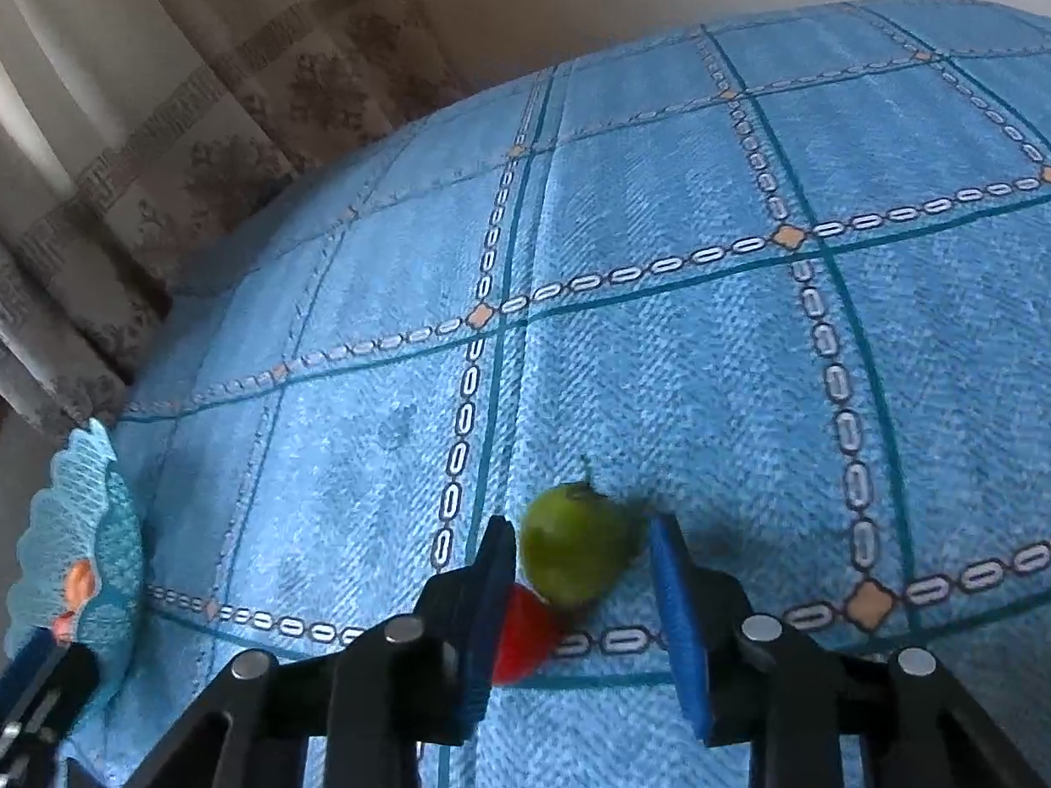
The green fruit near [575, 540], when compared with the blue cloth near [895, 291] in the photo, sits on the left.
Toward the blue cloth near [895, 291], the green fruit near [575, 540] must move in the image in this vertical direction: up.
